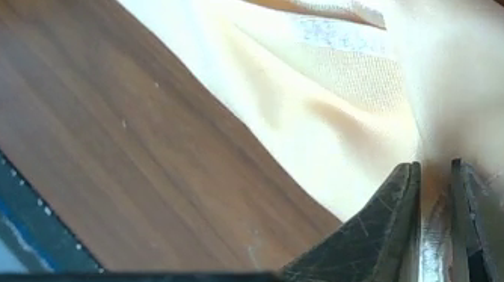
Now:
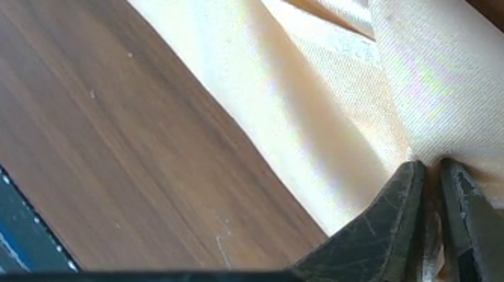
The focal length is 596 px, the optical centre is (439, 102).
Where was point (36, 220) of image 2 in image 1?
[78, 247]
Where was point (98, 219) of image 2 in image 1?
[137, 241]
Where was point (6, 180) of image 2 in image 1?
[48, 211]
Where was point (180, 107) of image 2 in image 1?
[206, 130]
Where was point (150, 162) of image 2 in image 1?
[181, 182]
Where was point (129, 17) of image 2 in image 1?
[153, 50]
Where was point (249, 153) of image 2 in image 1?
[273, 166]
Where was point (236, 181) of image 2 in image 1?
[262, 194]
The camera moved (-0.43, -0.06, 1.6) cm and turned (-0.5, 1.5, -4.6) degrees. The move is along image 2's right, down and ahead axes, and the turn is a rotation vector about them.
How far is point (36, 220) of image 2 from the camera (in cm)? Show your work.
In image 1: (78, 247)
Lens distortion: too large to triangulate
Estimated depth ≈ 36.1 cm
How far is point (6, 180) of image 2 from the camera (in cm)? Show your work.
In image 1: (48, 211)
Lens distortion: too large to triangulate
Estimated depth ≈ 36.2 cm
